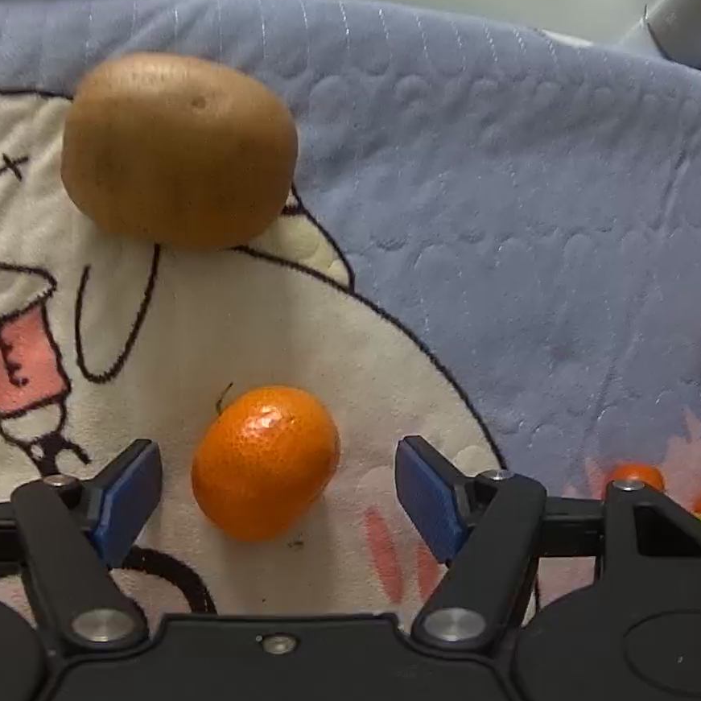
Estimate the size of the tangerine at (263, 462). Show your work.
Actual span ≈ 4.1 cm
Endpoints: (213, 525), (316, 398)
Span in pixels = √((316 - 213)² + (525 - 398)²) = 164 px
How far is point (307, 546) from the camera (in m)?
0.16
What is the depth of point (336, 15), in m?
0.21
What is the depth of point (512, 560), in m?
0.07
